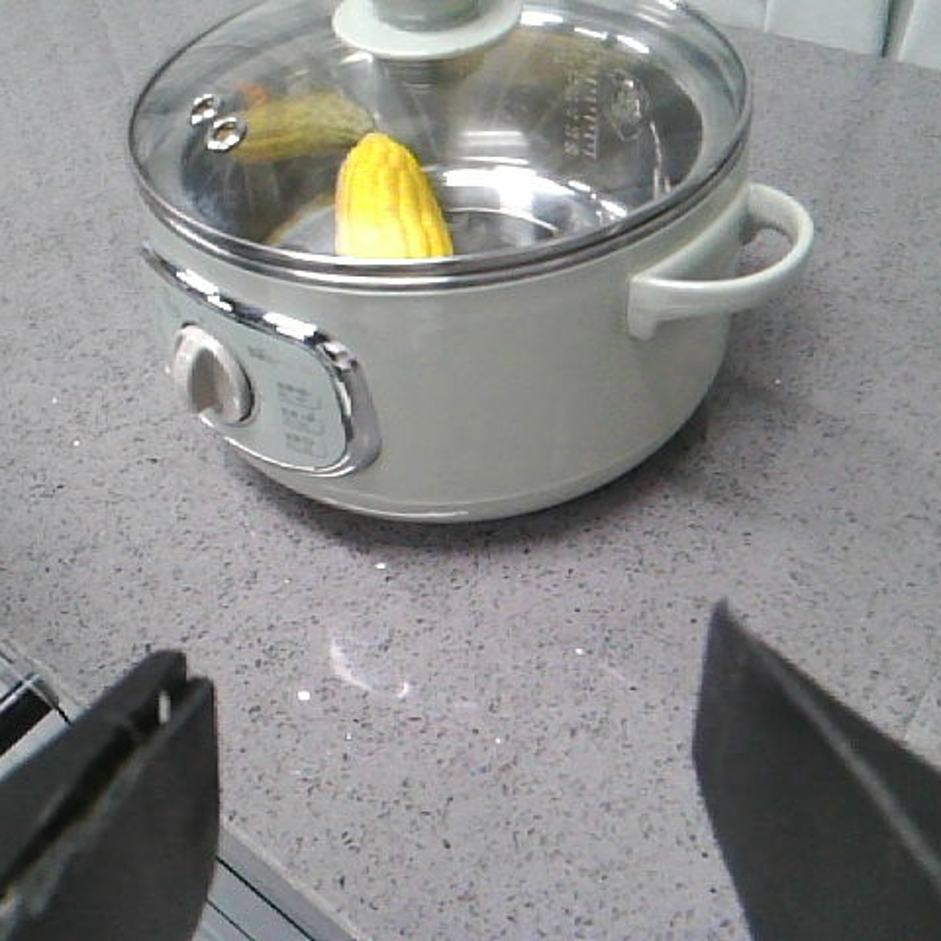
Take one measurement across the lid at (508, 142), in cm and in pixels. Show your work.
Physical size ≈ 22.8 cm
Edge pixels: (130, 142), (742, 142)
Size in pixels = 742 - 130 = 612 px
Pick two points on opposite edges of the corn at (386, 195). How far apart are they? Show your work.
Physical size ≈ 4.4 cm
Edge pixels: (336, 195), (434, 195)
Size in pixels = 434 - 336 = 98 px
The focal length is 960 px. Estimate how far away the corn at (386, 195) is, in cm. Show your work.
Depth = focal length * physical size / size in pixels = 960 * 4.4 / 98 = 43.1 cm
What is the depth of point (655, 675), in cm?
35.0
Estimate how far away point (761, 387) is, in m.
0.448
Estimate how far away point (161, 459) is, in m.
0.447
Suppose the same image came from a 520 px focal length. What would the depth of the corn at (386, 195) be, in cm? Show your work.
Depth = focal length * physical size / size in pixels = 520 * 4.4 / 98 = 23.3 cm
